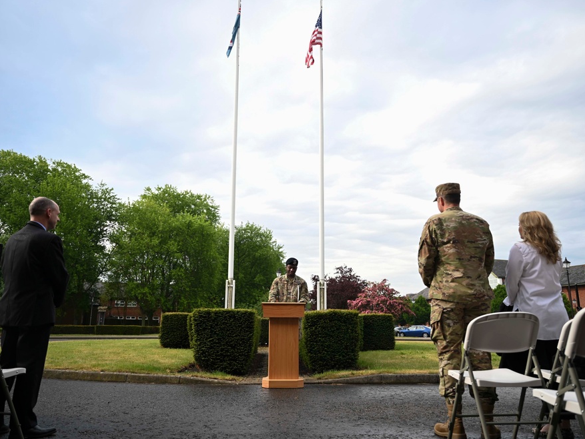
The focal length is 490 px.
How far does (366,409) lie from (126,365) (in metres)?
5.86

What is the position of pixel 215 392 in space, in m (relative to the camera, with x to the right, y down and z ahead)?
(-1.17, 2.64, 7.42)

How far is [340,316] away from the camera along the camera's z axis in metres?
10.0

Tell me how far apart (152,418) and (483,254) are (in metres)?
3.88

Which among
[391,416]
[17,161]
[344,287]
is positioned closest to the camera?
[391,416]

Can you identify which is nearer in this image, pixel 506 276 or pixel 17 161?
pixel 506 276

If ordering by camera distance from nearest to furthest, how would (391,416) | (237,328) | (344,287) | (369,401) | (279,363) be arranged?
(391,416) < (369,401) < (279,363) < (237,328) < (344,287)

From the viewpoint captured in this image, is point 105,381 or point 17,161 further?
point 17,161

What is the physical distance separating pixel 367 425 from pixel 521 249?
7.87 ft

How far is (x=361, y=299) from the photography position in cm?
2442

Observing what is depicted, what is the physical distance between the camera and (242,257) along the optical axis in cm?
5554

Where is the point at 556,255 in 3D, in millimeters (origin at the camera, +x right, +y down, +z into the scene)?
(2718, 368, 5020)

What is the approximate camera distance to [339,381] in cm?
877

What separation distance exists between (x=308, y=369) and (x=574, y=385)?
8.65 metres

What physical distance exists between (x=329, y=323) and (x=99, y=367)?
15.4ft

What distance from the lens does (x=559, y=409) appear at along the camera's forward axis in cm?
306

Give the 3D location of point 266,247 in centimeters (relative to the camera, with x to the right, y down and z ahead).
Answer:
(-303, 330, 5649)

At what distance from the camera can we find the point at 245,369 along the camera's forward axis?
32.2 feet

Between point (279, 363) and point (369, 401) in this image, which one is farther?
point (279, 363)

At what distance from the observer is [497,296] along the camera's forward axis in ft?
184

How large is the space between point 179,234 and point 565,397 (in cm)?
4306

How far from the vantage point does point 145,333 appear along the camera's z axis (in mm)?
43104

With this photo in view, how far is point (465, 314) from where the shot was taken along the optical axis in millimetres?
4710
